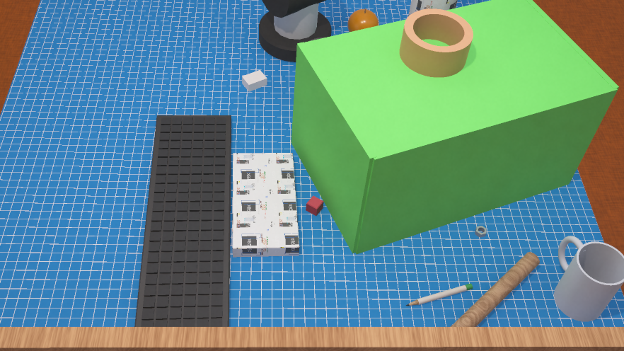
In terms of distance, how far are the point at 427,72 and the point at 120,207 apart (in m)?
0.522

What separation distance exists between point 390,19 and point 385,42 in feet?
1.380

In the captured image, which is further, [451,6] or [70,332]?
[451,6]

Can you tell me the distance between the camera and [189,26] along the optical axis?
145.4cm

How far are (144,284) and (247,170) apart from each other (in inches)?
10.10

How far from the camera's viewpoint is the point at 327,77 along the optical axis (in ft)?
3.450

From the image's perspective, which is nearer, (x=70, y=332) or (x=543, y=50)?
(x=70, y=332)

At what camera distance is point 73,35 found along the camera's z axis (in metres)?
1.415

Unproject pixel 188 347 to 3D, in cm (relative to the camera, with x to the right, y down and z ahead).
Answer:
(-10.8, 15.1, 63.5)

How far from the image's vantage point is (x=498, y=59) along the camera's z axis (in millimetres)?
1103

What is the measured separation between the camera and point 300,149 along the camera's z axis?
1.224 metres

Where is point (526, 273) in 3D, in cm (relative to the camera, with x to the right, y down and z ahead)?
(32.4, 14.8, 109.1)

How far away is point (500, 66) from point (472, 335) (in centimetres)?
54.9

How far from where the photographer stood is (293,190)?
116.2 cm

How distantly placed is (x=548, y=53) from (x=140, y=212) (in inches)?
26.97

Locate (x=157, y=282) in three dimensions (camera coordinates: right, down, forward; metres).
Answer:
(-0.224, 0.154, 1.047)

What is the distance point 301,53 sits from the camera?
42.99 inches

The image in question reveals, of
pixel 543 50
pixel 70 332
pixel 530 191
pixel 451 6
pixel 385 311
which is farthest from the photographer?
pixel 451 6

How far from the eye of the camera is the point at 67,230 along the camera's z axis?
1.113 meters

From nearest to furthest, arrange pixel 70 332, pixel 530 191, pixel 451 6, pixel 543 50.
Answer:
pixel 70 332, pixel 543 50, pixel 530 191, pixel 451 6

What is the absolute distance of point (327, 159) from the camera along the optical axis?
110.7cm

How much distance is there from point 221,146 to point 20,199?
33.1 cm

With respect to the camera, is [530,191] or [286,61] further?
[286,61]
